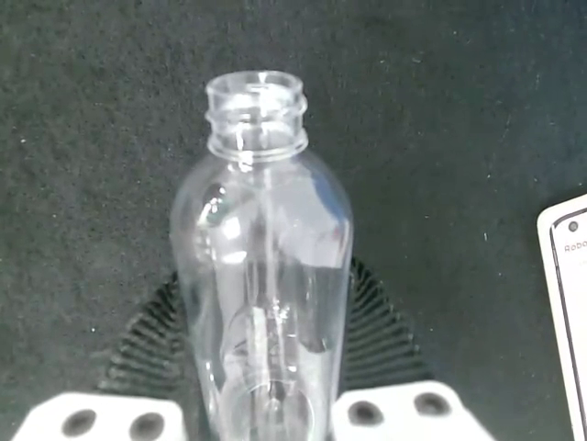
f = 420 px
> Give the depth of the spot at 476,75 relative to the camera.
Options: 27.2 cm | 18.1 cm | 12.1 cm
18.1 cm
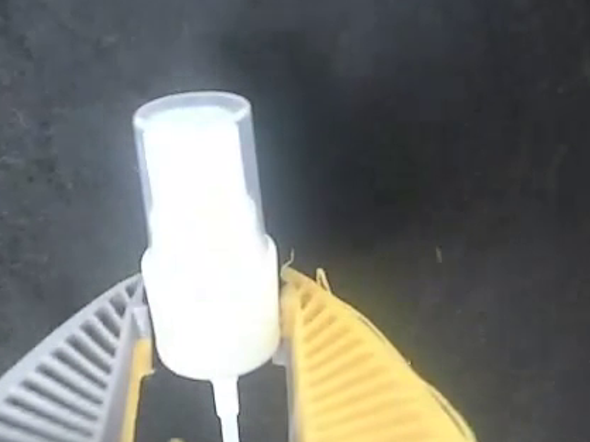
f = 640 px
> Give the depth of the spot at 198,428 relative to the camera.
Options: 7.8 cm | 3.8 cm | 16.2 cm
16.2 cm
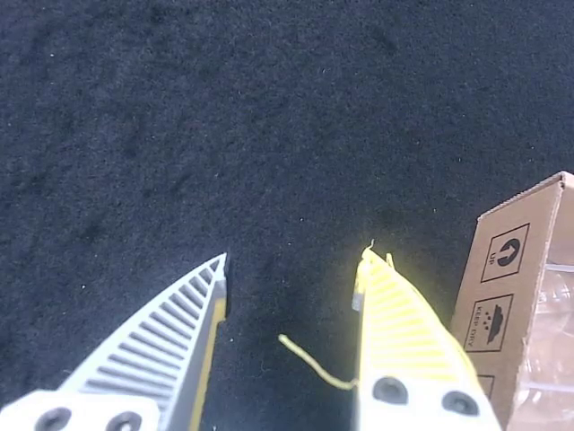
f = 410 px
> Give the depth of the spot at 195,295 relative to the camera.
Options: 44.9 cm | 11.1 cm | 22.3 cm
11.1 cm
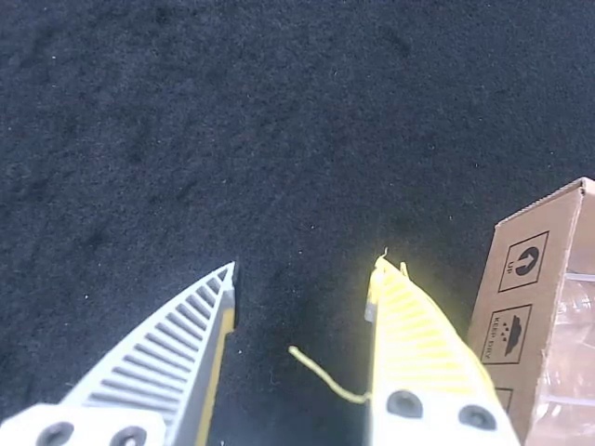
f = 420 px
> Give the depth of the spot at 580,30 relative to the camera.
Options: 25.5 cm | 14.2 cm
25.5 cm
